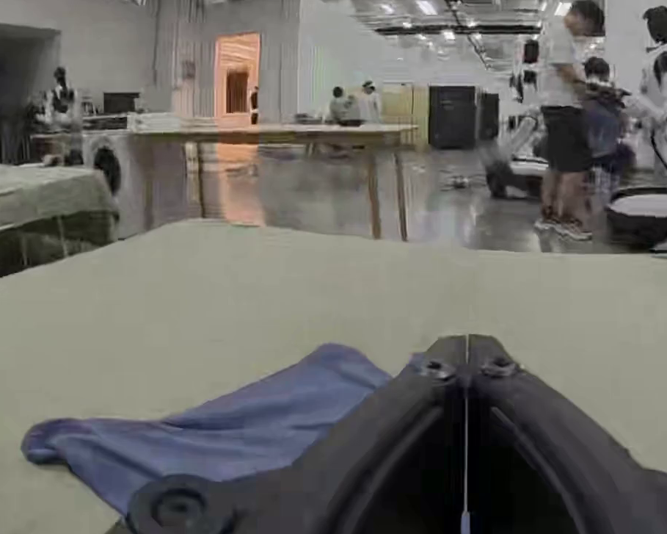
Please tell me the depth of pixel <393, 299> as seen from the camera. Approx. 82 cm.
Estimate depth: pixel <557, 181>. Approx. 245 cm.
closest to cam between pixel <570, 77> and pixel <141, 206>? Pixel <570, 77>.
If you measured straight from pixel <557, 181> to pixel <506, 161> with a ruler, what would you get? Approx. 112 cm.
